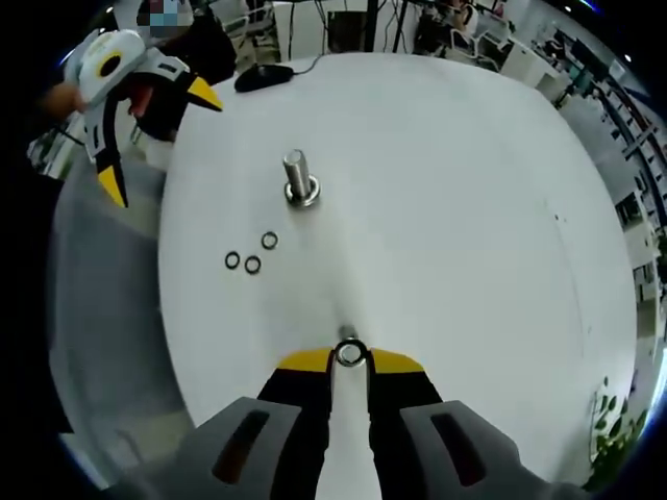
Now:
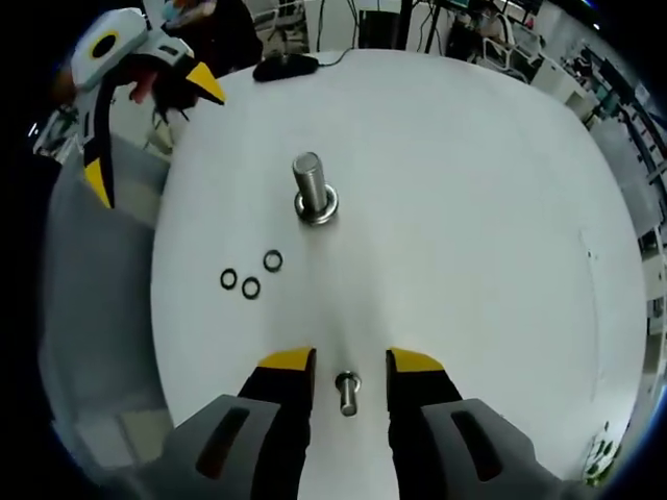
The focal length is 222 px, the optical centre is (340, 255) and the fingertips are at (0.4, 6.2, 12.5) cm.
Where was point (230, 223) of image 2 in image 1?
[229, 213]
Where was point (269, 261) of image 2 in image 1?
[266, 241]
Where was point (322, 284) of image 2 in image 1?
[312, 256]
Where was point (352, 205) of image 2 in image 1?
[334, 189]
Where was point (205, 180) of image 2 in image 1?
[203, 180]
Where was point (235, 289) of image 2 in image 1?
[238, 267]
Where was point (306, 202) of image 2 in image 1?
[294, 189]
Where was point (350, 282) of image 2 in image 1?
[336, 252]
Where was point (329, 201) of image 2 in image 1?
[312, 187]
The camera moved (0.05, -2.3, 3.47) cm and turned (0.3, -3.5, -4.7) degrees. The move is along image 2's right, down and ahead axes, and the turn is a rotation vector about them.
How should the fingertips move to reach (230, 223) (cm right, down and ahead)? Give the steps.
In image 1: (229, 213)
Lens distortion: too large to triangulate
Estimated depth: about 19.3 cm
Right of the camera: about -10.6 cm
Down from the camera: about -3.1 cm
Offset = (right, down, depth) - fingertips = (-10.6, -3.1, 19.3) - (0.4, 6.2, 12.5) = (-11.0, -9.3, 6.8) cm
Would closing now pinch that exact spot? no
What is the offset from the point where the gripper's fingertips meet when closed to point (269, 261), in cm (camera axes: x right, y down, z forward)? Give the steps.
In image 1: (266, 241)
Lens distortion: too large to triangulate
Estimated depth: about 18.1 cm
Right of the camera: about -6.1 cm
Down from the camera: about 0.6 cm
Offset = (right, down, depth) - fingertips = (-6.1, 0.6, 18.1) - (0.4, 6.2, 12.5) = (-6.5, -5.6, 5.6) cm
Would closing now pinch that exact spot? no
